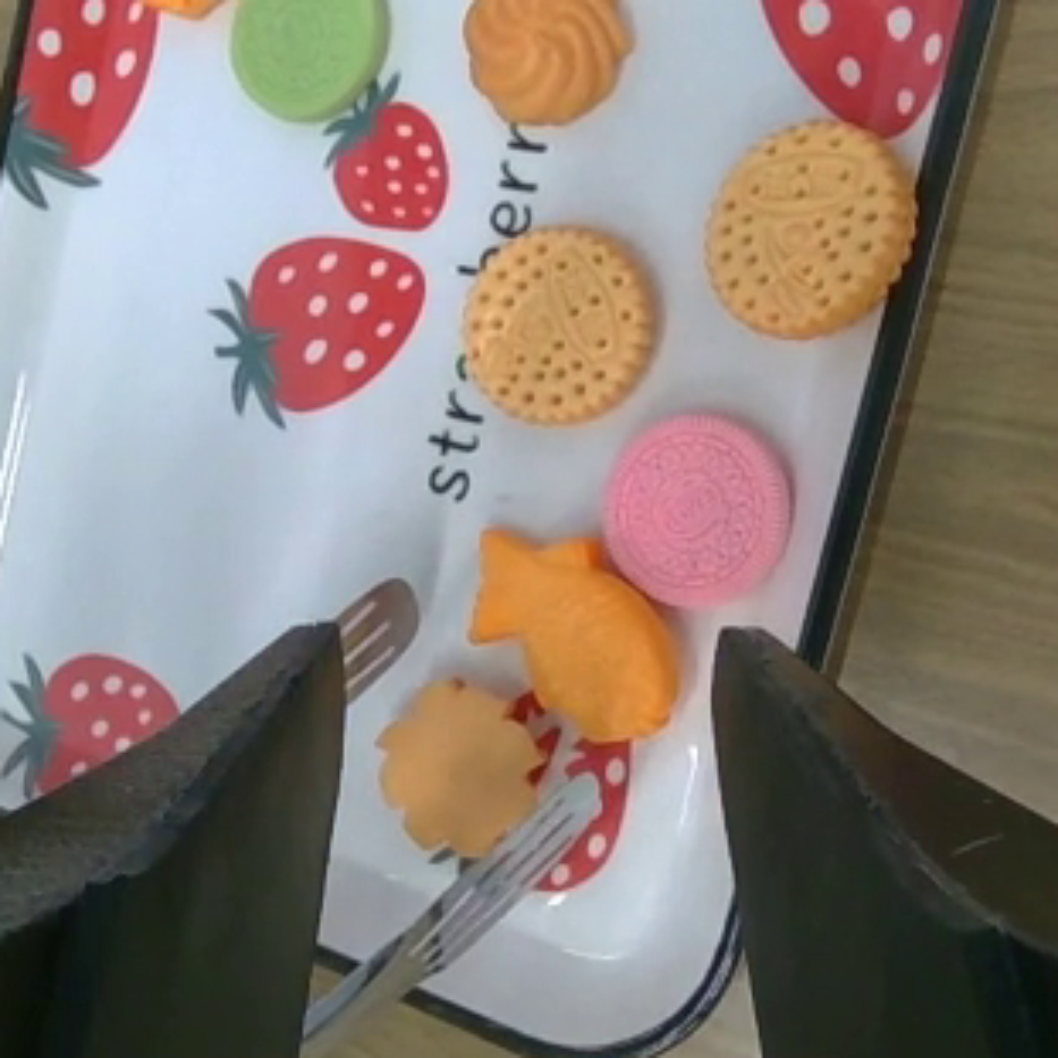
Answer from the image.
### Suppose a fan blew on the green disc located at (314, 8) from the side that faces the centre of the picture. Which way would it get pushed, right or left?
left

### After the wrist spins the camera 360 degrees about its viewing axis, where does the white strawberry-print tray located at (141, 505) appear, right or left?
left

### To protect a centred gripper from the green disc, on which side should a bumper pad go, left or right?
left

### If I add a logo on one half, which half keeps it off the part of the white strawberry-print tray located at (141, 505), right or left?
right

